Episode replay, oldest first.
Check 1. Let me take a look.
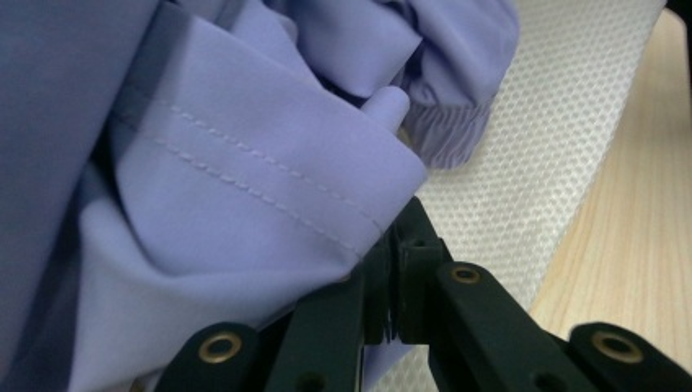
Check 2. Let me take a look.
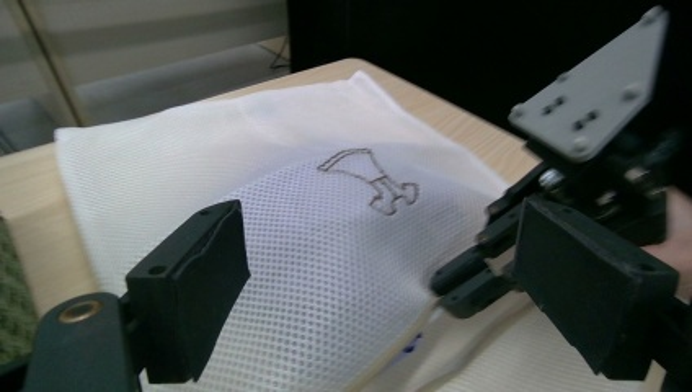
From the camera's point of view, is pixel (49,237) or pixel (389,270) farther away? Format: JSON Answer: {"answer": "pixel (49,237)"}
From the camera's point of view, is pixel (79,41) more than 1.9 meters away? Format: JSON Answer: {"answer": false}
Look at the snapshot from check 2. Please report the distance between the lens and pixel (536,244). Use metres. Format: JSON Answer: {"answer_m": 0.090}
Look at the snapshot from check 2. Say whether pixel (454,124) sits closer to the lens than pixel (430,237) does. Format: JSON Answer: {"answer": false}
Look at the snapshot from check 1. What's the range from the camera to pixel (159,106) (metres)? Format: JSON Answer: {"answer_m": 0.069}
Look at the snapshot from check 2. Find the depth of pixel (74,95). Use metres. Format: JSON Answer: {"answer_m": 1.228}
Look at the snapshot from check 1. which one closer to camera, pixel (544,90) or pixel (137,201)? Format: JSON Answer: {"answer": "pixel (137,201)"}
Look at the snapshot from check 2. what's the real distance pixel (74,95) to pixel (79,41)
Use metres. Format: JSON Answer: {"answer_m": 0.186}
